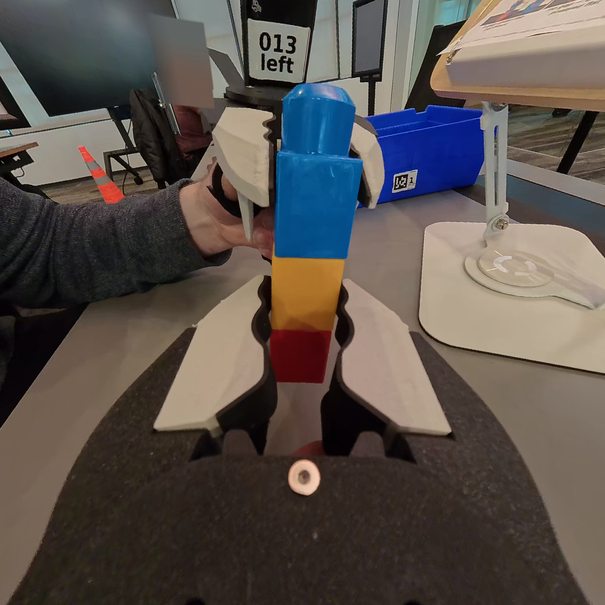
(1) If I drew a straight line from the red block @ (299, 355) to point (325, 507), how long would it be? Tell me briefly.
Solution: roughly 3.5 inches
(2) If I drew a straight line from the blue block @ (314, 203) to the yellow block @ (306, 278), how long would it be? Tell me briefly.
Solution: roughly 1.2 inches
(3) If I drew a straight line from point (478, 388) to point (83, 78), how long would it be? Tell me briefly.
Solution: roughly 166.8 inches
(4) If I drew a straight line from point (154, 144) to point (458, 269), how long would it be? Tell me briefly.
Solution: roughly 89.5 inches
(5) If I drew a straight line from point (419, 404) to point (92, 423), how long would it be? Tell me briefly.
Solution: roughly 9.7 inches
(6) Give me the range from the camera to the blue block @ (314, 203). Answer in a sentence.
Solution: It's about 3.7 inches away.
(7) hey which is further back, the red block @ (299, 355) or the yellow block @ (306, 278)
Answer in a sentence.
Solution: My answer is the red block.
